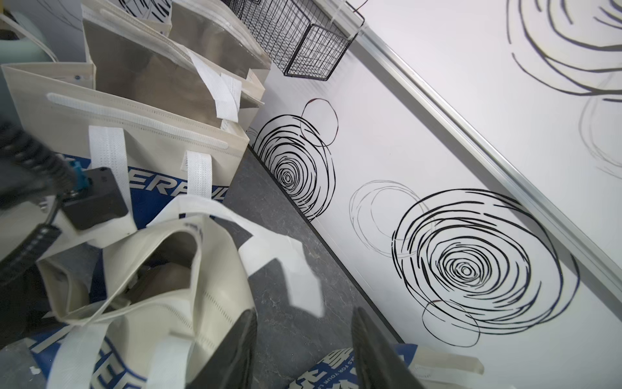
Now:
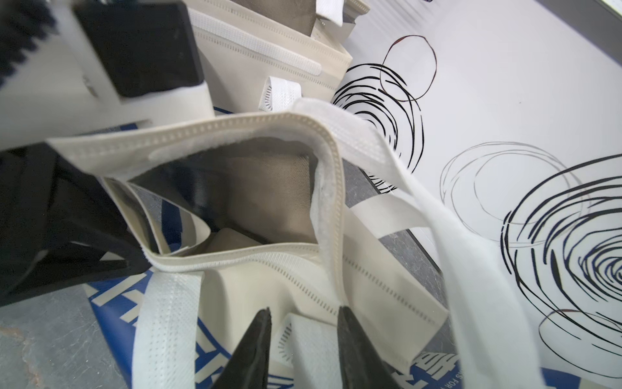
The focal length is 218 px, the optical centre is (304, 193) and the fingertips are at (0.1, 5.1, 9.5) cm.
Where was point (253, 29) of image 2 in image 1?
[172, 122]
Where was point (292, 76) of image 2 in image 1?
[205, 149]
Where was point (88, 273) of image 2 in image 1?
[32, 330]
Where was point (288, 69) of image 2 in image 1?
[202, 145]
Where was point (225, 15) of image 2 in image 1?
[149, 114]
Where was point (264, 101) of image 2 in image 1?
[184, 166]
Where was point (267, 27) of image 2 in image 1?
[183, 121]
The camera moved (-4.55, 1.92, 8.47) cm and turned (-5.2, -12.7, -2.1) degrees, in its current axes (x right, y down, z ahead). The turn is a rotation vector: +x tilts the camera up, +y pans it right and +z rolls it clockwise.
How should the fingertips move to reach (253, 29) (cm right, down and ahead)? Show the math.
Match in image 1: (172, 122)
Lens distortion: small
Without the rotation = (172, 122) rotated by (5.2, 12.7, 2.1) degrees = (231, 104)
Parallax in y = 104 − 29 = 75 px
Pixels from centre = 104 − 193 = -89 px
Depth = (focal length × move down − pixels from centre × move ahead) ÷ parallax = (218 × 1.92 − (-89) × 8.47) ÷ 75 = (418.56 − (-753.83)) ÷ 75 = 1172.39 ÷ 75 = 15.6 cm
Right of the camera ≈ -3.6 cm
Down from the camera ≈ -11.0 cm
From the fingertips = (right, down, depth) − fingertips = (-3.6, -11.0, 15.6) − (0.1, 5.1, 9.5) = (-3.7, -16.1, 6.1) cm
Between the fingers? no
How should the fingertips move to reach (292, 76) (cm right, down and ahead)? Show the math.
Match in image 1: (205, 149)
Lens distortion: small, but non-square pixels can throw off triangulation
Estimated depth ≈ 19.1 cm
Right of the camera ≈ -1.1 cm
Down from the camera ≈ -9.6 cm
From the fingertips = (right, down, depth) − fingertips = (-1.1, -9.6, 19.1) − (0.1, 5.1, 9.5) = (-1.2, -14.7, 9.6) cm
Between the fingers? no
